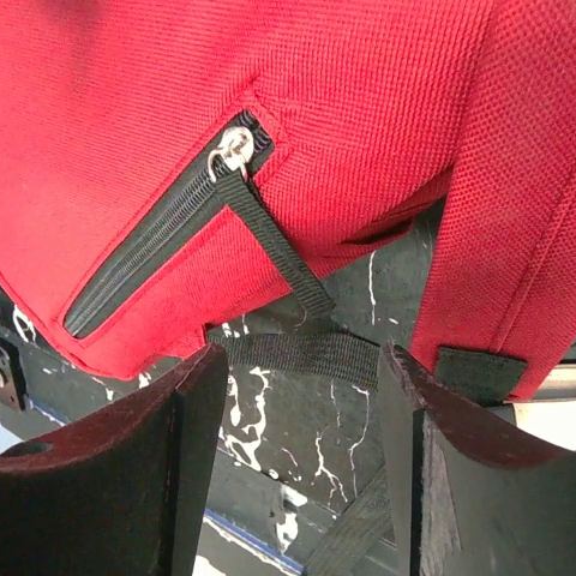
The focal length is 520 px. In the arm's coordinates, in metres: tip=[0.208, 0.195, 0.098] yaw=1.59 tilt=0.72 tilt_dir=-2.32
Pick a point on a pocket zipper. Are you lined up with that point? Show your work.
Pocket zipper: pixel (239, 149)
Going straight down, the gripper lands at: (415, 268)
Offset right in the picture ≈ -0.016 m
Offset up in the picture ≈ 0.056 m
Picture right, in the arm's axes = (cos(yaw), sin(yaw)) = (cos(1.59), sin(1.59)) = (-0.019, 1.000)
Picture up, in the arm's axes = (-sin(yaw), cos(yaw)) = (-1.000, -0.019)
Move = offset right * picture right + offset up * picture up = -0.016 * (-0.019, 1.000) + 0.056 * (-1.000, -0.019) = (-0.056, -0.017) m
New position = tip + move = (0.208, 0.195) + (-0.056, -0.017) = (0.152, 0.178) m
Length of the move = sqrt((-0.056)^2 + (-0.017)^2) = 0.059 m
Lined up (within 0.02 m)? 0.059 >= 0.02, so no
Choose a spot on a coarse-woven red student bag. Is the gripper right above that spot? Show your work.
Coarse-woven red student bag: pixel (168, 153)
Going straight down, the gripper lands at: (415, 268)
Offset right in the picture ≈ -0.043 m
Offset up in the picture ≈ 0.054 m
Picture right, in the arm's axes = (cos(yaw), sin(yaw)) = (cos(1.59), sin(1.59)) = (-0.019, 1.000)
Picture up, in the arm's axes = (-sin(yaw), cos(yaw)) = (-1.000, -0.019)
Move = offset right * picture right + offset up * picture up = -0.043 * (-0.019, 1.000) + 0.054 * (-1.000, -0.019) = (-0.053, -0.044) m
New position = tip + move = (0.208, 0.195) + (-0.053, -0.044) = (0.155, 0.151) m
Length of the move = sqrt((-0.053)^2 + (-0.044)^2) = 0.069 m
Lined up (within 0.02 m)? 0.069 >= 0.02, so no
